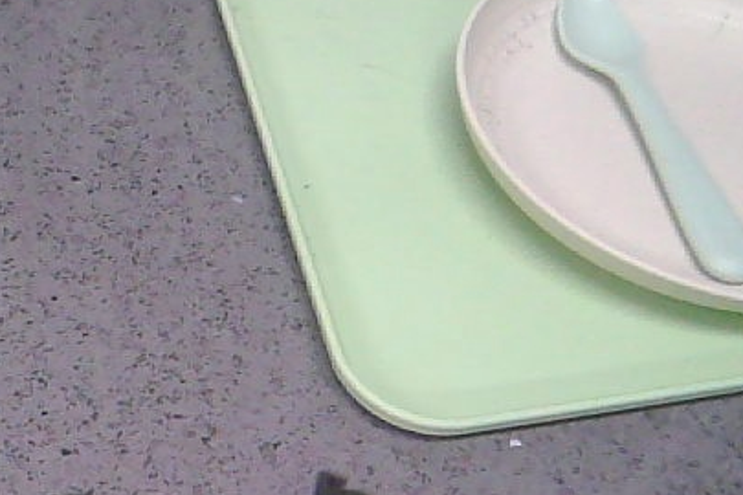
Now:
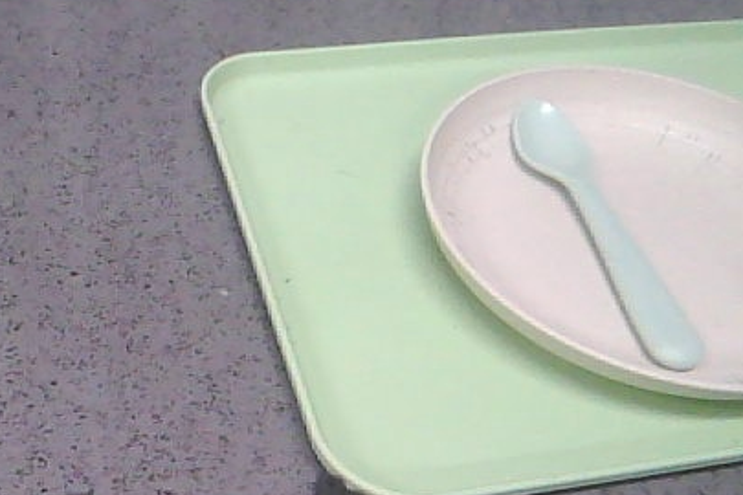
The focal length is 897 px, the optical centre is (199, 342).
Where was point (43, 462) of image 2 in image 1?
[43, 383]
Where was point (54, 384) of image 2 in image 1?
[54, 299]
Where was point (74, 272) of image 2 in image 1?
[75, 176]
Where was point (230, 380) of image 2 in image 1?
[244, 294]
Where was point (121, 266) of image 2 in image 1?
[126, 171]
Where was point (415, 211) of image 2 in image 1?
[447, 109]
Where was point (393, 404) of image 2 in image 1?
[421, 320]
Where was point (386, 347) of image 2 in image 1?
[413, 259]
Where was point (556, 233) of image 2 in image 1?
[602, 133]
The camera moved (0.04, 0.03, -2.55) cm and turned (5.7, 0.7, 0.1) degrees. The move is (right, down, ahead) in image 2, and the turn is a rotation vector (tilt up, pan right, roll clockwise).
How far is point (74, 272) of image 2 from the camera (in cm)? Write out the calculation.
Match in image 1: (75, 176)
Lens distortion: small
Corrected for the turn = (75, 176) rotated by (-5.7, -0.7, -0.1) degrees = (65, 267)
Disparity in x = 65 - 74 = -9 px, too small to triangulate
Depth ≈ 37.7 cm
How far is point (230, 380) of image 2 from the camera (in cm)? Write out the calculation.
Match in image 1: (244, 294)
Lens distortion: small
Corrected for the turn = (244, 294) rotated by (-5.7, -0.7, -0.1) degrees = (233, 383)
Disparity in x = 233 - 230 = 3 px, too small to triangulate
Depth ≈ 34.5 cm
